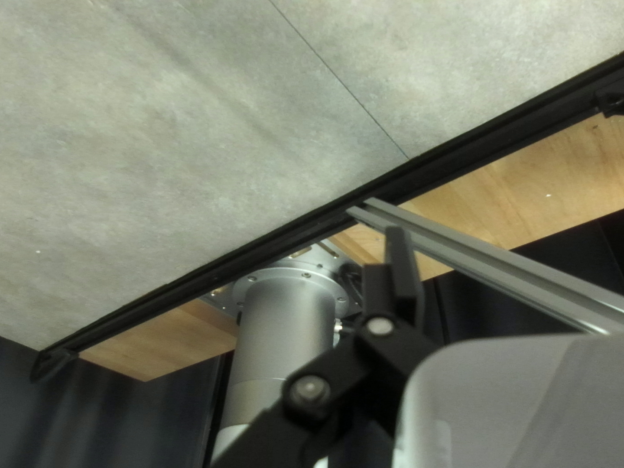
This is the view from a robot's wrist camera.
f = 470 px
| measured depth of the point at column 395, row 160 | 13.8 inches |
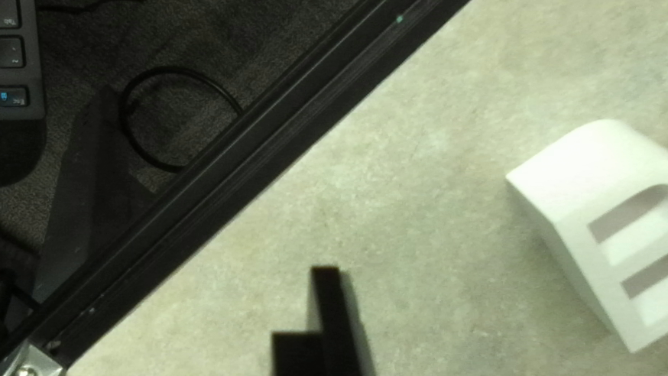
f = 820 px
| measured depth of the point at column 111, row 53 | 47.7 inches |
